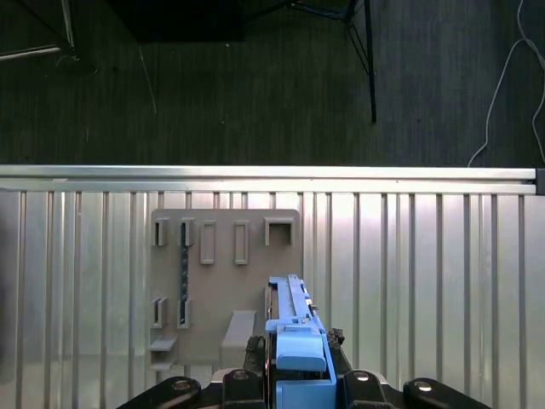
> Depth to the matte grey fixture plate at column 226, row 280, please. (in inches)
18.2 in
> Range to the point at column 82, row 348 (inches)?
18.5 in
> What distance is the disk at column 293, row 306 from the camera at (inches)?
7.5 in
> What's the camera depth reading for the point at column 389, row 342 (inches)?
18.6 in
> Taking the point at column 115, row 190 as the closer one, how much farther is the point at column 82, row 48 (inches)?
32.5 in
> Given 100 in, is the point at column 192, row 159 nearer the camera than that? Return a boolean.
true
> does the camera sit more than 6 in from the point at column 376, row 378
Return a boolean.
false
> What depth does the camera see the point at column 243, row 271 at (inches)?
18.2 in
